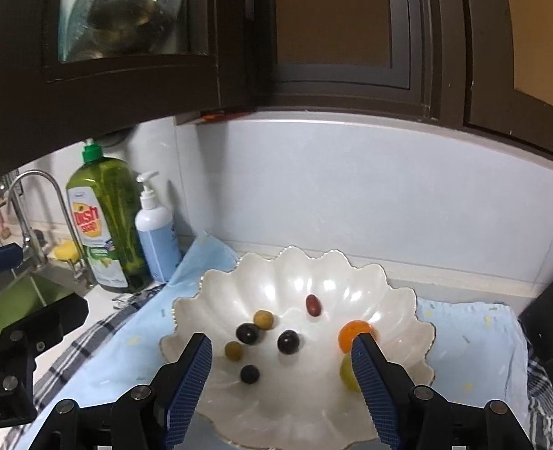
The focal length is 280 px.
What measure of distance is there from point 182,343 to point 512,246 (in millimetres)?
454

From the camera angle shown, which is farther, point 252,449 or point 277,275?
point 277,275

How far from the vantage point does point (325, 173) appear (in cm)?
34.8

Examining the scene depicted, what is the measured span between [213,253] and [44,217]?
1.999 feet

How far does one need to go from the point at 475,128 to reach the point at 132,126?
52.1 centimetres

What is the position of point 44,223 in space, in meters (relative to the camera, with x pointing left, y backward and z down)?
(0.680, -0.613, -0.033)

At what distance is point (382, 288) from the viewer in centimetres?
32.7

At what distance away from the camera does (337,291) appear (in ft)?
1.182

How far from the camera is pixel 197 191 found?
41.6 cm

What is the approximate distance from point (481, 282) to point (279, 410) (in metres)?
0.338

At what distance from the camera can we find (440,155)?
0.952 feet

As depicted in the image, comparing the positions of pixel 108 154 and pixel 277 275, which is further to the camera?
pixel 108 154

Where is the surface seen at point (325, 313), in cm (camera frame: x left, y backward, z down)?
(-6.5, -35.1, 11.6)

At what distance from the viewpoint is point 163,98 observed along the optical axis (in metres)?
0.254

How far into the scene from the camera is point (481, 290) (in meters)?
0.325

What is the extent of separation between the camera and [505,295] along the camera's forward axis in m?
0.312

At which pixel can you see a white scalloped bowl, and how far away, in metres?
[413, 303], 0.282 metres

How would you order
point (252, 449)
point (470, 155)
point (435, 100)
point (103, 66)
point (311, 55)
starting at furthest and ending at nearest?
point (311, 55)
point (435, 100)
point (470, 155)
point (103, 66)
point (252, 449)
